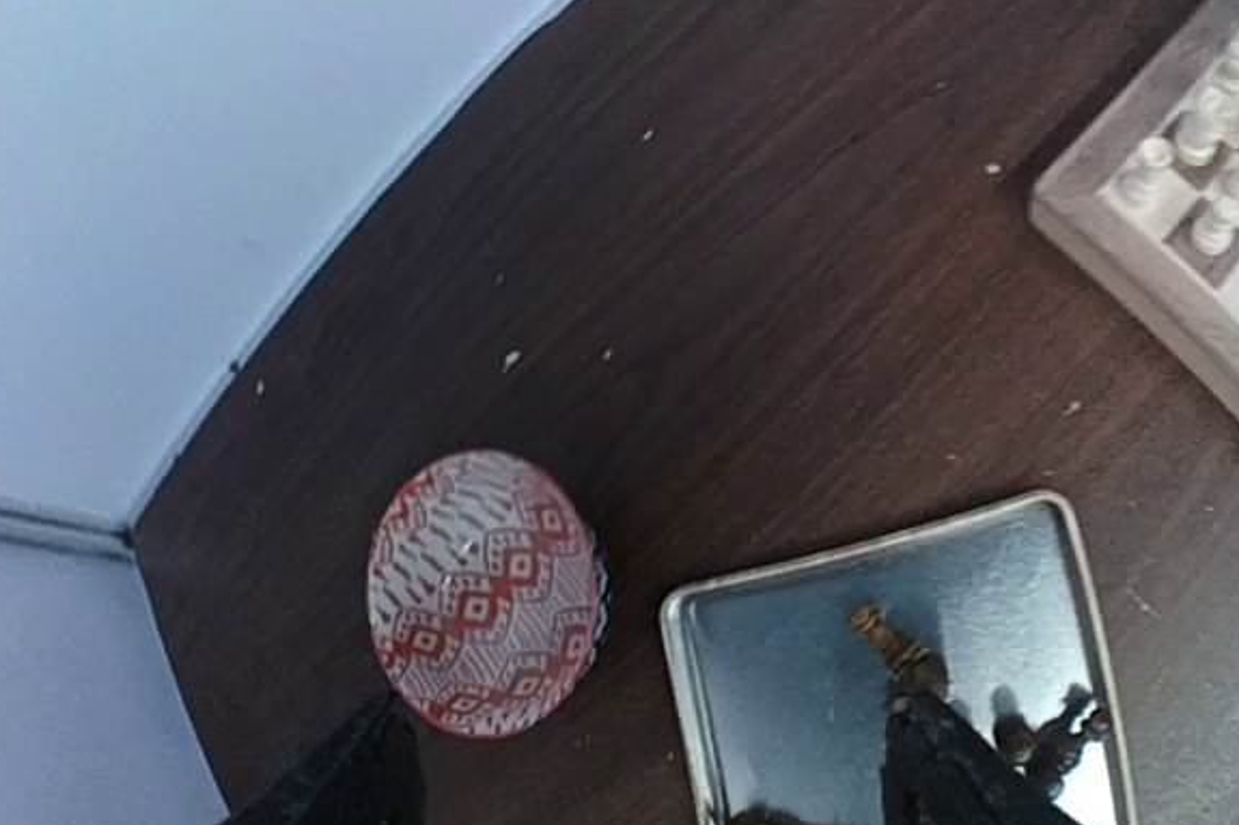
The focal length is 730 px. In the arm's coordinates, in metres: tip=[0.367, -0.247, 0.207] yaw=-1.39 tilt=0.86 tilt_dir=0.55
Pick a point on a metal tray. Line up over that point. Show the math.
Metal tray: pixel (783, 694)
Going straight down, the gripper lands at: (845, 659)
Offset right in the image ≈ -0.025 m
Offset up in the image ≈ -0.014 m
Image right, in the arm's axes = (cos(yaw), sin(yaw)) = (cos(-1.39), sin(-1.39)) = (0.180, -0.984)
Image up, in the arm's axes = (-sin(yaw), cos(yaw)) = (0.984, 0.180)
Move = offset right * image right + offset up * image up = -0.025 * (0.180, -0.984) + (-0.014) * (0.984, 0.180) = (-0.018, 0.022) m
New position = tip + move = (0.367, -0.247) + (-0.018, 0.022) = (0.349, -0.225) m
Length of the move = sqrt((-0.018)^2 + 0.022^2) = 0.028 m
Already lined up (within 0.02 m)? 0.028 >= 0.02, so no
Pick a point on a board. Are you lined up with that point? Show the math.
Board: pixel (1233, 311)
Going straight down, the gripper lands at: (845, 659)
Offset right in the image ≈ 0.169 m
Offset up in the image ≈ 0.111 m
Image right, in the arm's axes = (cos(yaw), sin(yaw)) = (cos(-1.39), sin(-1.39)) = (0.180, -0.984)
Image up, in the arm's axes = (-sin(yaw), cos(yaw)) = (0.984, 0.180)
Move = offset right * image right + offset up * image up = 0.169 * (0.180, -0.984) + 0.111 * (0.984, 0.180) = (0.140, -0.146) m
New position = tip + move = (0.367, -0.247) + (0.140, -0.146) = (0.507, -0.393) m
Length of the move = sqrt(0.140^2 + (-0.146)^2) = 0.202 m
Lined up (within 0.02 m)? 0.202 >= 0.02, so no
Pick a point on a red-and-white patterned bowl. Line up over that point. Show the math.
Red-and-white patterned bowl: pixel (485, 602)
Going straight down, the gripper lands at: (845, 659)
Offset right in the image ≈ -0.161 m
Offset up in the image ≈ 0.024 m
Image right, in the arm's axes = (cos(yaw), sin(yaw)) = (cos(-1.39), sin(-1.39)) = (0.180, -0.984)
Image up, in the arm's axes = (-sin(yaw), cos(yaw)) = (0.984, 0.180)
Move = offset right * image right + offset up * image up = -0.161 * (0.180, -0.984) + 0.024 * (0.984, 0.180) = (-0.005, 0.163) m
New position = tip + move = (0.367, -0.247) + (-0.005, 0.163) = (0.362, -0.084) m
Length of the move = sqrt((-0.005)^2 + 0.163^2) = 0.163 m
Already lined up (within 0.02 m)? 0.163 >= 0.02, so no
